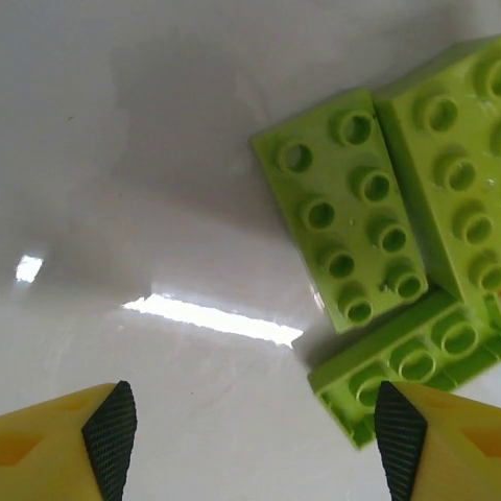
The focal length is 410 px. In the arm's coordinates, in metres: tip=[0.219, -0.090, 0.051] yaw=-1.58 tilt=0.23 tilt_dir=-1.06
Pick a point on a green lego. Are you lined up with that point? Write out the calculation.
Green lego: pixel (325, 159)
Spot straight below the gripper: (230, 324)
Error right in the picture: about 0.025 m
Error up in the picture: about 0.051 m
Picture right, in the arm's axes = (cos(yaw), sin(yaw)) = (cos(-1.58), sin(-1.58)) = (-0.009, -1.000)
Picture up, in the arm's axes = (-sin(yaw), cos(yaw)) = (1.000, -0.009)
Move = error right * picture right + error up * picture up = 0.025 * (-0.009, -1.000) + 0.051 * (1.000, -0.009) = (0.051, -0.025) m
Goal = tip + move = (0.219, -0.090) + (0.051, -0.025) = (0.270, -0.115) m
Length of the move = sqrt(0.051^2 + (-0.025)^2) = 0.057 m
Lined up (within 0.02 m)? 0.057 >= 0.02, so no
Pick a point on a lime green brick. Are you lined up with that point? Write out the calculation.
Lime green brick: pixel (454, 119)
Spot straight below the gripper: (230, 324)
Error right in the picture: about 0.052 m
Error up in the picture: about 0.060 m
Picture right, in the arm's axes = (cos(yaw), sin(yaw)) = (cos(-1.58), sin(-1.58)) = (-0.009, -1.000)
Picture up, in the arm's axes = (-sin(yaw), cos(yaw)) = (1.000, -0.009)
Move = error right * picture right + error up * picture up = 0.052 * (-0.009, -1.000) + 0.060 * (1.000, -0.009) = (0.060, -0.053) m
Goal = tip + move = (0.219, -0.090) + (0.060, -0.053) = (0.279, -0.143) m
Length of the move = sqrt(0.060^2 + (-0.053)^2) = 0.080 m
Lined up (within 0.02 m)? 0.080 >= 0.02, so no
